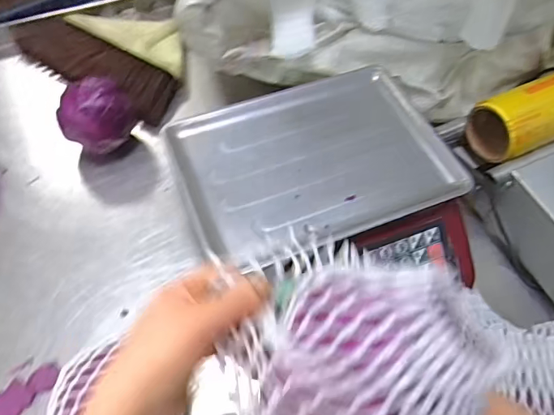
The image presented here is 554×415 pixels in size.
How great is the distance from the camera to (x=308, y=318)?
249 millimetres

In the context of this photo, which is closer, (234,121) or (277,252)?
(277,252)

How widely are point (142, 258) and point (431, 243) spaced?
1.253 ft

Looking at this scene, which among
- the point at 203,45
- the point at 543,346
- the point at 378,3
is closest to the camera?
the point at 543,346

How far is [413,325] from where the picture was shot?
223 mm

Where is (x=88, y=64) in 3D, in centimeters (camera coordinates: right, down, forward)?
(-32.6, -24.7, 79.6)

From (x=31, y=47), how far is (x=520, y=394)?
2.956 ft

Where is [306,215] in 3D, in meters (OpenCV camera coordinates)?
(0.034, 0.009, 0.545)

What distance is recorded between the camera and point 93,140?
679 mm

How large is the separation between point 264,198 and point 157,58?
393 millimetres

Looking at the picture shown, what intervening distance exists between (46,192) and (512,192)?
65.4 centimetres

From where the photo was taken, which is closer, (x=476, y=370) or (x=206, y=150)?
(x=476, y=370)

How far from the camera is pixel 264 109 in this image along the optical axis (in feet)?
2.042

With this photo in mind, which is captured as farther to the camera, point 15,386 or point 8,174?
point 8,174

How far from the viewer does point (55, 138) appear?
0.733 metres

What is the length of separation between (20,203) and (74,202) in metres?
0.077

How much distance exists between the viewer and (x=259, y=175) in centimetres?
57.9

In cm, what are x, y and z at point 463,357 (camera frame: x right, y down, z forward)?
(8.5, 6.8, 21.1)

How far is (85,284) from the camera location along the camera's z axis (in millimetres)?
610

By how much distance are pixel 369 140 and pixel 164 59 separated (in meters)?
0.410

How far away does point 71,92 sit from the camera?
0.659m

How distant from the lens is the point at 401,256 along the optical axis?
1.850 ft

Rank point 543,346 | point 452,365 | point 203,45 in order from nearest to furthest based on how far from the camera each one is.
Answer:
point 452,365 → point 543,346 → point 203,45
